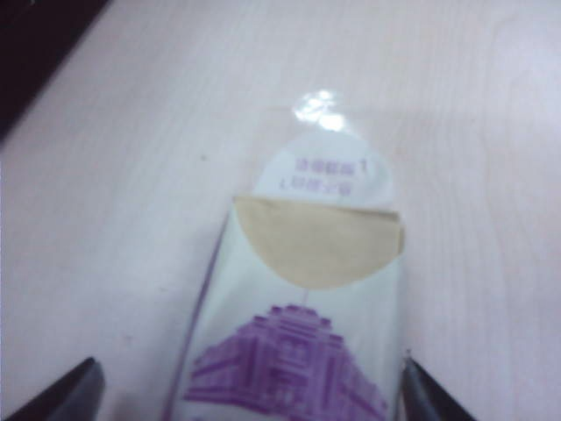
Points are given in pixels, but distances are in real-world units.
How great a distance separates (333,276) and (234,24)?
15.9cm

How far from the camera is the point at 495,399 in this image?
0.112 meters

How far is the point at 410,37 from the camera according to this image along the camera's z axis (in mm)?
201

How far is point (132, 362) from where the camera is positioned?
0.385 ft

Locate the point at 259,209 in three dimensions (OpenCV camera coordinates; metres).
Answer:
(-0.008, -0.001, 0.116)

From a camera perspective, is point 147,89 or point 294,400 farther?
point 147,89

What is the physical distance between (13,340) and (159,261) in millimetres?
47

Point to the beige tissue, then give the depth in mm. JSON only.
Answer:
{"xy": [319, 251], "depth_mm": 107}

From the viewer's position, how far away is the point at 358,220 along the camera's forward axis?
0.367 feet

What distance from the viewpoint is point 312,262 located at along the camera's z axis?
0.105 meters

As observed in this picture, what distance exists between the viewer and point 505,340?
0.121m

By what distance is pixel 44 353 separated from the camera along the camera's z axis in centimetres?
11.9

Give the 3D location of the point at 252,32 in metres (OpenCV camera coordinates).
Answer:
(-0.018, -0.092, 0.204)

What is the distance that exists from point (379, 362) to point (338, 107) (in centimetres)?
11.5

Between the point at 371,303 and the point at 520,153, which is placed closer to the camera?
the point at 371,303

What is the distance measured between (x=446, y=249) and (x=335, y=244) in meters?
0.051

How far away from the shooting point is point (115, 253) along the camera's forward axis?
137 millimetres

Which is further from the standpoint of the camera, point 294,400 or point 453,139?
point 453,139
